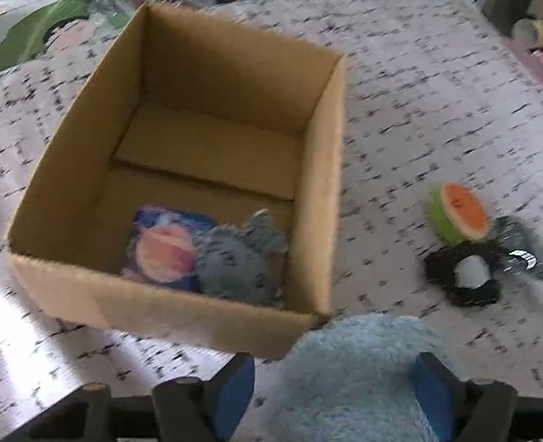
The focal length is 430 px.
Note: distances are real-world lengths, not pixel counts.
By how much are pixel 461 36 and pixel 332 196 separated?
43.5cm

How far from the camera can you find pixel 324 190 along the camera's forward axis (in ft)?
0.752

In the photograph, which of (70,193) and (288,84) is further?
(288,84)

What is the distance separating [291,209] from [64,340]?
0.584 ft

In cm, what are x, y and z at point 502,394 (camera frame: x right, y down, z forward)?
(5.3, 4.0, 8.2)

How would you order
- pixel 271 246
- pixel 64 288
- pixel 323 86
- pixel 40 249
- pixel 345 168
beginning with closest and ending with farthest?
1. pixel 64 288
2. pixel 40 249
3. pixel 271 246
4. pixel 323 86
5. pixel 345 168

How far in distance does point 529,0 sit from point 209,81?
2.144 ft

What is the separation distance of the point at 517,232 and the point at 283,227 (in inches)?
7.89

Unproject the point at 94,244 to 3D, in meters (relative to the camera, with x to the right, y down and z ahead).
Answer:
(-0.117, 0.013, 0.263)

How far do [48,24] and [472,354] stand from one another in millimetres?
1175

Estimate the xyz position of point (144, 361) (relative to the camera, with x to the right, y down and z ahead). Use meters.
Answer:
(-0.079, 0.082, 0.240)

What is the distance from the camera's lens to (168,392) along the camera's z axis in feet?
0.301

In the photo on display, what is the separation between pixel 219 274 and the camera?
0.785 ft

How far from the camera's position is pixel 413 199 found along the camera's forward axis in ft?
1.143

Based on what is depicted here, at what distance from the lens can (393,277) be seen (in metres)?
0.304

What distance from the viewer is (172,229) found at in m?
0.251

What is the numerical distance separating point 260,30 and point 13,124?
0.203m

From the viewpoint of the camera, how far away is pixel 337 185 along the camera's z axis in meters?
0.215

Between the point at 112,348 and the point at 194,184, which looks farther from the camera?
the point at 194,184

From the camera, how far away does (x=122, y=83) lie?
0.889 ft

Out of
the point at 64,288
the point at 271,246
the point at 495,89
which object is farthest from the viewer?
the point at 495,89

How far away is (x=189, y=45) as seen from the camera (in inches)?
11.22

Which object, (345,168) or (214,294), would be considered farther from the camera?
(345,168)
